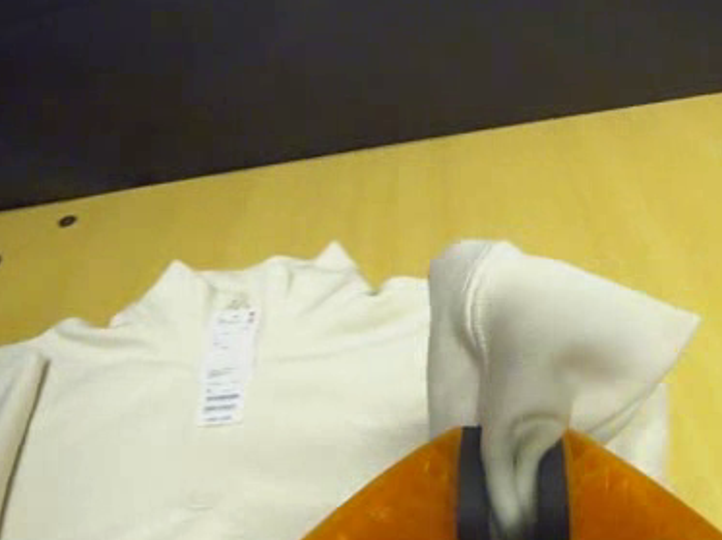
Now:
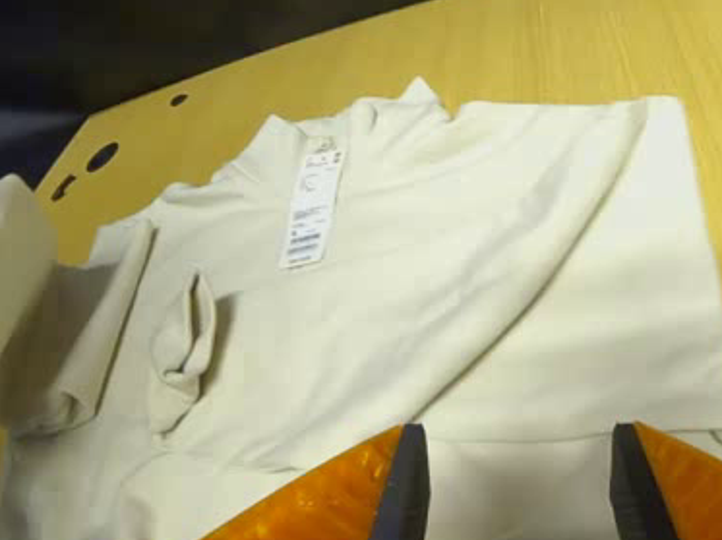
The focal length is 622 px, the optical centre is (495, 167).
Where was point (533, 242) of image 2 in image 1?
hidden
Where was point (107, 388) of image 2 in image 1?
[6, 519]
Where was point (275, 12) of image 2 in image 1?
[181, 143]
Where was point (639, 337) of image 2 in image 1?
hidden
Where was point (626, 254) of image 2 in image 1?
hidden
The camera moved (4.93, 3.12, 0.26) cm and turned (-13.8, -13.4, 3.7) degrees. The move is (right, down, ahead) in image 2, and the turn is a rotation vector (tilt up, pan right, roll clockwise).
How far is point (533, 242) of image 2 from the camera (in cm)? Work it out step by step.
Match in image 1: hidden, so can't triangulate
Estimated depth ≈ 31.6 cm
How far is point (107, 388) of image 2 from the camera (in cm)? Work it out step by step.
Match in image 1: (6, 519)
Lens distortion: too large to triangulate
Estimated depth ≈ 36.4 cm
